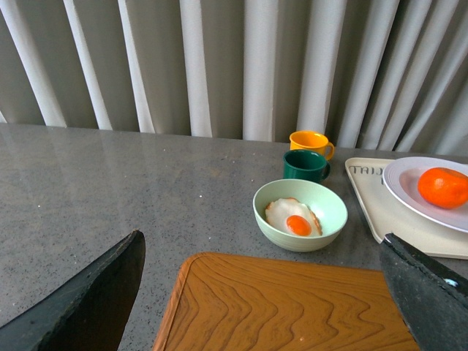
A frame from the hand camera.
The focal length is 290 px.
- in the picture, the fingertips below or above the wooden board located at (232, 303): above
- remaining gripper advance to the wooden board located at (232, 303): 13.2 centimeters
